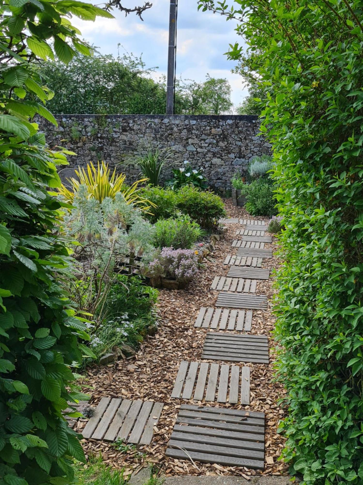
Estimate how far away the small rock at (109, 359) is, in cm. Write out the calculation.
Edge pixels: (99, 363), (116, 354)
Real size ≈ 14.9 cm
Size in the image = √((116 − 99)² + (363 − 354)²) = 19 px
Focal length ≈ 400 px
Distance = focal length × real size / size in the image = 400 × 14.9 / 19 = 313.7 cm
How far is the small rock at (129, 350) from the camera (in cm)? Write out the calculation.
Edge pixels: (121, 345), (133, 356)
Real size ≈ 13.2 cm
Size in the image = √((133 − 121)² + (356 − 345)²) = 16 px
Distance = focal length × real size / size in the image = 400 × 13.2 / 16 = 330.0 cm
